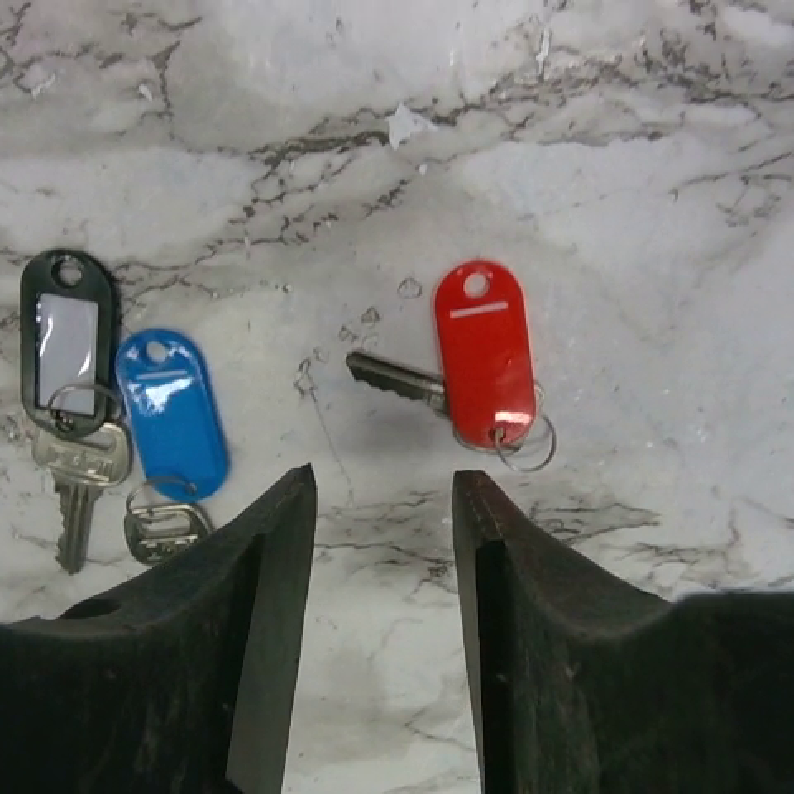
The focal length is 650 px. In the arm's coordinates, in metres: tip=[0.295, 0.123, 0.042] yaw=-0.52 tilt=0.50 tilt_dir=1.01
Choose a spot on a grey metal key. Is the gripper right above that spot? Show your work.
Grey metal key: pixel (91, 463)
Where the gripper would land: (383, 429)
Gap right in the picture: about -0.079 m
Gap up in the picture: about -0.009 m
Picture right, in the arm's axes = (cos(yaw), sin(yaw)) = (cos(-0.52), sin(-0.52)) = (0.868, -0.497)
Picture up, in the arm's axes = (-sin(yaw), cos(yaw)) = (0.497, 0.868)
Move = gap right * picture right + gap up * picture up = -0.079 * (0.868, -0.497) + (-0.009) * (0.497, 0.868) = (-0.073, 0.031) m
Target = tip + move = (0.295, 0.123) + (-0.073, 0.031) = (0.222, 0.154) m
Length of the move = sqrt((-0.073)^2 + 0.031^2) = 0.079 m
Lined up (within 0.02 m)? 0.079 >= 0.02, so no
